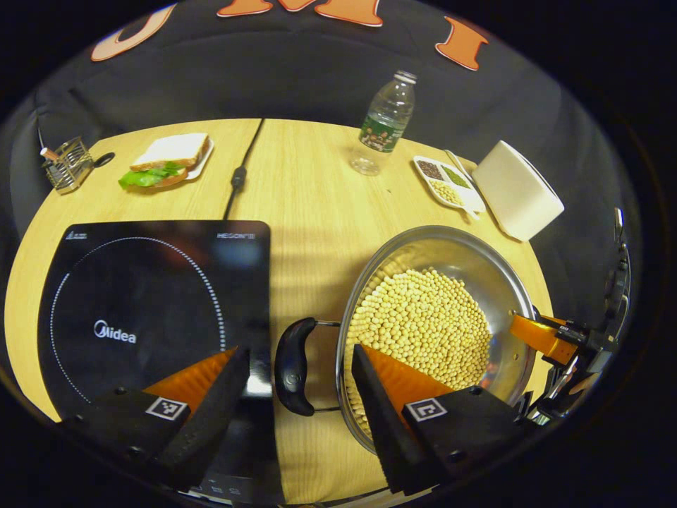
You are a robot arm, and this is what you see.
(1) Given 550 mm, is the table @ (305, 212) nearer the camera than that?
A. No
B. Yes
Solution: B. Yes
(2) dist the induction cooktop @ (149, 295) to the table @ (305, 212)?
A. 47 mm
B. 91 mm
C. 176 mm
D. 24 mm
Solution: C. 176 mm
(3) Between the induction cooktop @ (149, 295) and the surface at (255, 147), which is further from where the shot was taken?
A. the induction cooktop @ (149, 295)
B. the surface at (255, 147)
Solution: B. the surface at (255, 147)
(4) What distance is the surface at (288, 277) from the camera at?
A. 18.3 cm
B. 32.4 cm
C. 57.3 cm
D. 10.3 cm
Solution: A. 18.3 cm
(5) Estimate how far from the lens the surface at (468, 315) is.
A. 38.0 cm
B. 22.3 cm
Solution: B. 22.3 cm
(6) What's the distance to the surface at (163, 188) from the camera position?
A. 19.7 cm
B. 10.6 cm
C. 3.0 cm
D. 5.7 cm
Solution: A. 19.7 cm
